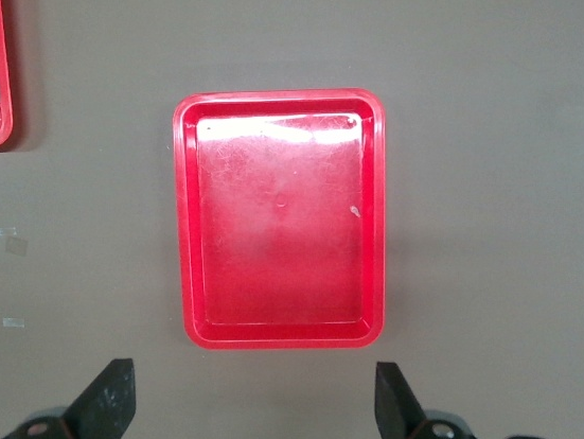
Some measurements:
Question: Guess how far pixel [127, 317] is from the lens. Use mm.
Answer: About 575 millimetres from the camera.

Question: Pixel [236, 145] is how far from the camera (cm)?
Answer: Around 54.2 centimetres.

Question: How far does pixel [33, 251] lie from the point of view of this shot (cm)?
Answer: Depth: 56.8 centimetres.

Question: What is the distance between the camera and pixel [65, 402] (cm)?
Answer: Somewhere near 59.2 centimetres.

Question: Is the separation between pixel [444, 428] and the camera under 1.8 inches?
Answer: No

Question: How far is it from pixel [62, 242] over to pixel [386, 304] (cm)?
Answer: 45.9 centimetres

